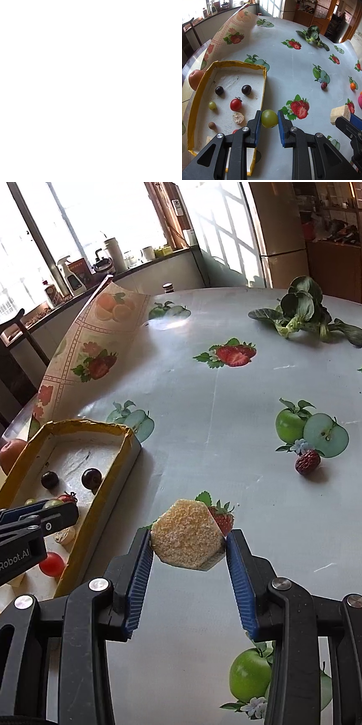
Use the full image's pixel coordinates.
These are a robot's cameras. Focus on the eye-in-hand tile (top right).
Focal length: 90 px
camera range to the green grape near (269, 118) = 4.2 in
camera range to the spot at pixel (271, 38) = 12.5 in
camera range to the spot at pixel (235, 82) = 9.8 in
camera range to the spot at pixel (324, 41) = 15.6 in
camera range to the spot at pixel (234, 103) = 7.7 in
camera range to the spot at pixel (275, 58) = 11.5 in
